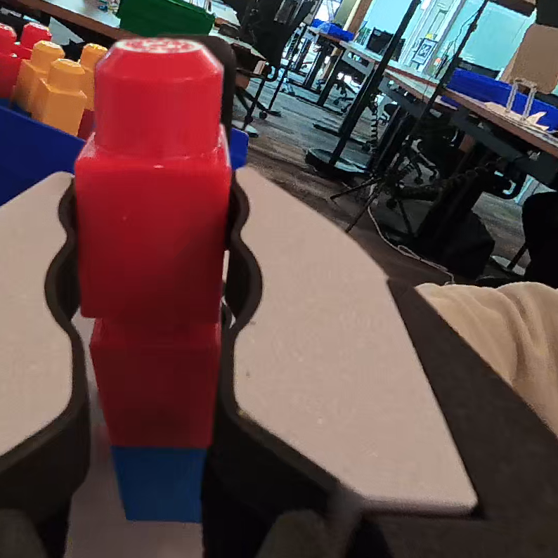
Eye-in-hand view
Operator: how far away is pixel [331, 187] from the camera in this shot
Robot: 376.9 cm.
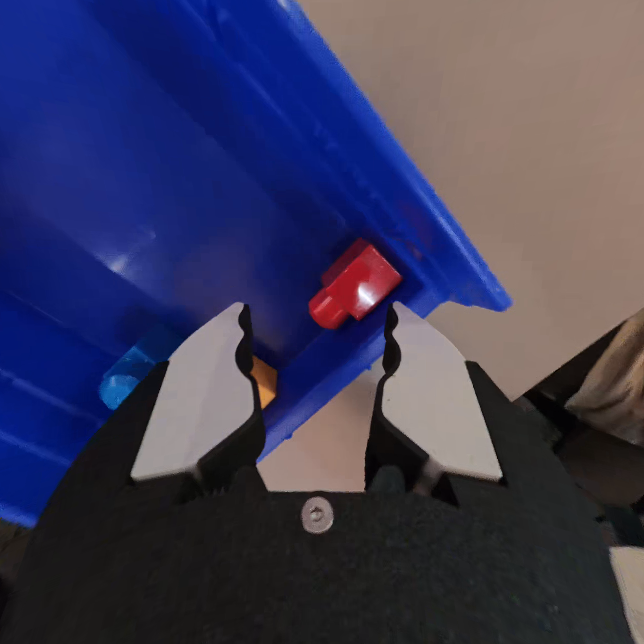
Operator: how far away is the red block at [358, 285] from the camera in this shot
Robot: 16.7 cm.
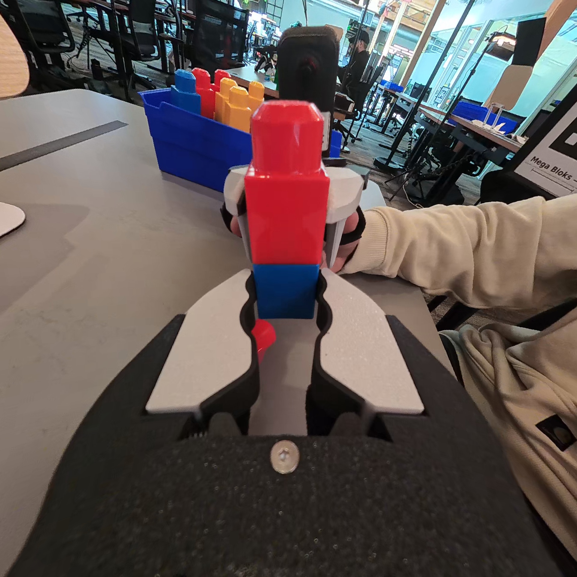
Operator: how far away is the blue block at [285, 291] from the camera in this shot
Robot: 12.1 cm.
